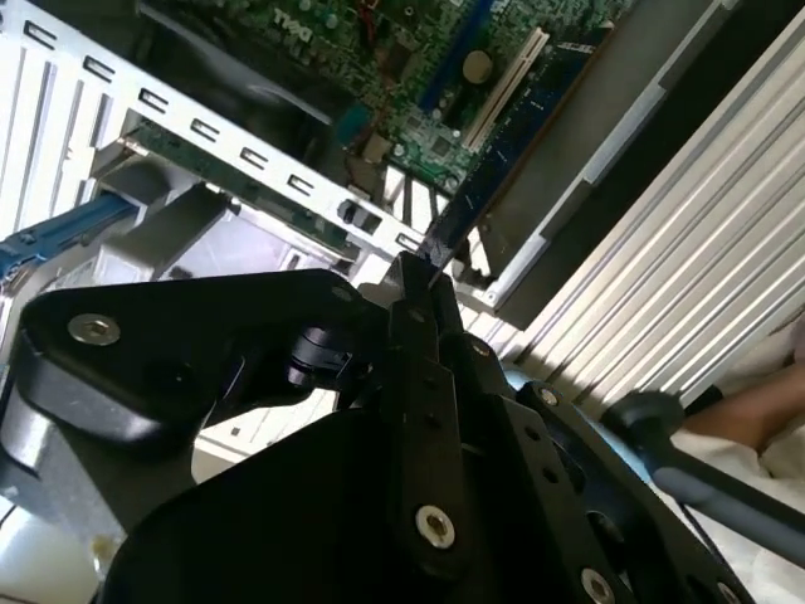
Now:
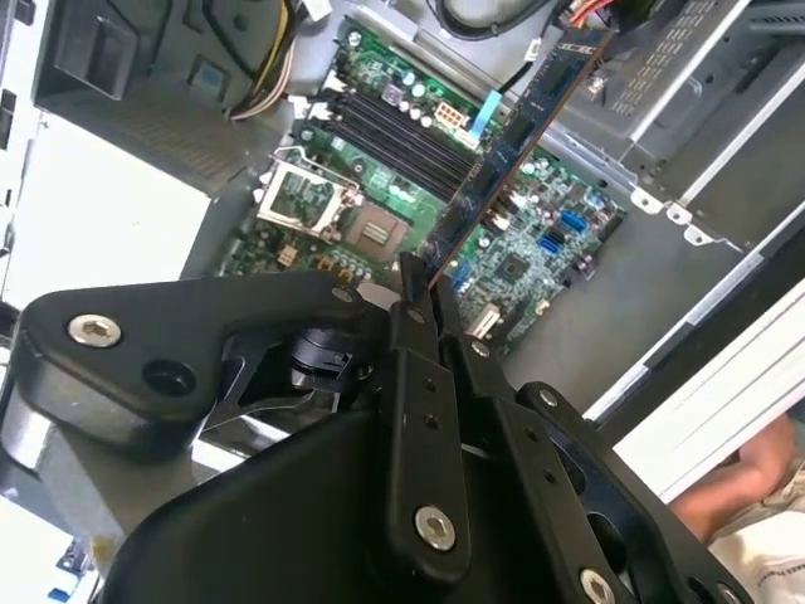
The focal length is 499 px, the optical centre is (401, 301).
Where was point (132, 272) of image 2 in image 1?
out of view
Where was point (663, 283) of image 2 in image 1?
out of view
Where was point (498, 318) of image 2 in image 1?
[547, 44]
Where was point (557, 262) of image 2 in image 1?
out of view
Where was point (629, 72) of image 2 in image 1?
out of view
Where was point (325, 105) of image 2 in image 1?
out of view
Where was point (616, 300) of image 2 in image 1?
out of view
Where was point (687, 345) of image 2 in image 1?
out of view
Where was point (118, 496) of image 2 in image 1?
on the gripper
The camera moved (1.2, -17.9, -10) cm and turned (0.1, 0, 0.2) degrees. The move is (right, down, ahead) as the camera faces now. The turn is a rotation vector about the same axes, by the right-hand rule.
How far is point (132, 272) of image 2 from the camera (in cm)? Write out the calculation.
Same point in image 1: out of view, so can't triangulate
Depth ≈ 25.6 cm
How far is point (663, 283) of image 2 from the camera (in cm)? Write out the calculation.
Same point in image 1: out of view, so can't triangulate
Depth ≈ 30.7 cm
